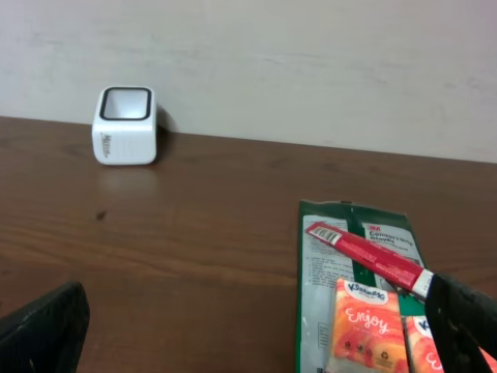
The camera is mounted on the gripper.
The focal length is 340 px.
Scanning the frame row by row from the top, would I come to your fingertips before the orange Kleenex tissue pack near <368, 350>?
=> yes
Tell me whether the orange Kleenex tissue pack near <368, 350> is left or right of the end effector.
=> right
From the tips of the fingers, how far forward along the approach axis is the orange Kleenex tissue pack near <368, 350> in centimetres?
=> 8.7 cm
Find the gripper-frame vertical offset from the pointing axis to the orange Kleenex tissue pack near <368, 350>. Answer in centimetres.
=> down: 12.3 cm
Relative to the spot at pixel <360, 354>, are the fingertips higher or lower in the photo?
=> higher
